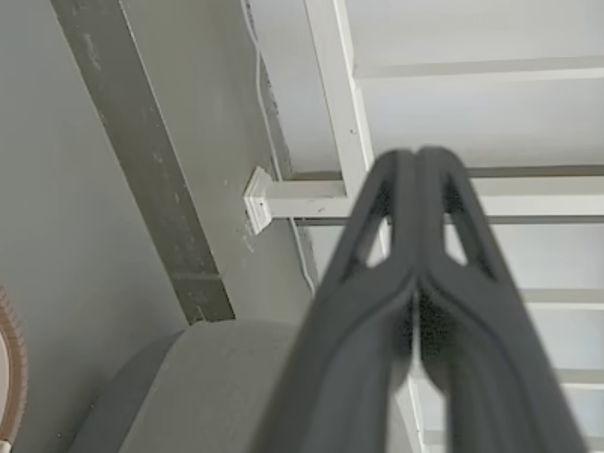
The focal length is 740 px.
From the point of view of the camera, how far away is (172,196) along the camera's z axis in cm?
89.6

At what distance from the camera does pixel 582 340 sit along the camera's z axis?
122.9cm

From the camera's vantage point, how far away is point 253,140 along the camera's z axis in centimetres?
107.3

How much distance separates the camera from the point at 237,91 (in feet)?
3.337

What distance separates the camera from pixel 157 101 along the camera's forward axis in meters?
0.814

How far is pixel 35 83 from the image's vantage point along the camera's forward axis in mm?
731

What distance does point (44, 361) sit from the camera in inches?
29.92

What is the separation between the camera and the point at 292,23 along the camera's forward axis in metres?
1.100

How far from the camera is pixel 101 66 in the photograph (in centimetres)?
78.9
